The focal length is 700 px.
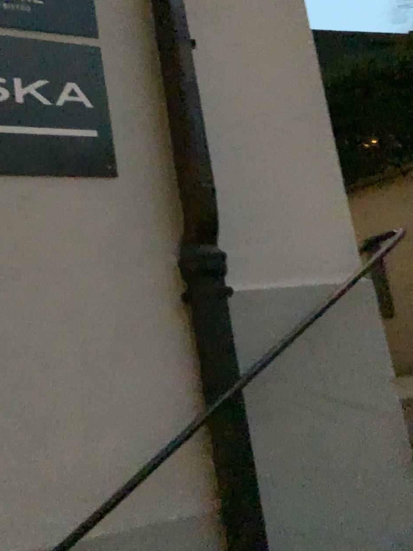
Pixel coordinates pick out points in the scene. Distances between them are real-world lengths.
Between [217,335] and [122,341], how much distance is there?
0.83 ft

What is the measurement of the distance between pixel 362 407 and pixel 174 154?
922mm

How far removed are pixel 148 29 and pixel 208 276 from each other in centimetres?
78

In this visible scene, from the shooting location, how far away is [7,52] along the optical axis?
1839mm

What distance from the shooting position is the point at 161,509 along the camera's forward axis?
1797 mm

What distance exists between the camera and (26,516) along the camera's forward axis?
5.34ft

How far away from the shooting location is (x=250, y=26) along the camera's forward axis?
7.54ft

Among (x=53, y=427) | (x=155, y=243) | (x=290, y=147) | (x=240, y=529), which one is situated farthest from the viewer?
(x=290, y=147)

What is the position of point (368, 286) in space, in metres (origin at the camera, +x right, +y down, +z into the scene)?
(0.51, 0.03, 2.23)

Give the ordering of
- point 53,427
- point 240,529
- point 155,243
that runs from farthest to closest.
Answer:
1. point 155,243
2. point 240,529
3. point 53,427

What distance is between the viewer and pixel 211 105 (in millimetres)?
2144

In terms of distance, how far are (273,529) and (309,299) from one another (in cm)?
65

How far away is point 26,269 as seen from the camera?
1.74 m

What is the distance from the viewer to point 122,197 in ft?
6.31

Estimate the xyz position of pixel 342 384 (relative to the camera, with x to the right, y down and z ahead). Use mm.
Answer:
(396, 318, 2107)

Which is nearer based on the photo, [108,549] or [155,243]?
[108,549]

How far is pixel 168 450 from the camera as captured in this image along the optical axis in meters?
1.83

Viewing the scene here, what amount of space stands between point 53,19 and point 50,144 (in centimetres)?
38

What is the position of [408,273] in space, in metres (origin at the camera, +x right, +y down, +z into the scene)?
(0.64, -0.01, 2.27)

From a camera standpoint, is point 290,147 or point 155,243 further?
point 290,147

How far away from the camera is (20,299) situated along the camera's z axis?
1718 millimetres

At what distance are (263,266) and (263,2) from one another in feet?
3.05

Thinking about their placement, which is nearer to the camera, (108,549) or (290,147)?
(108,549)
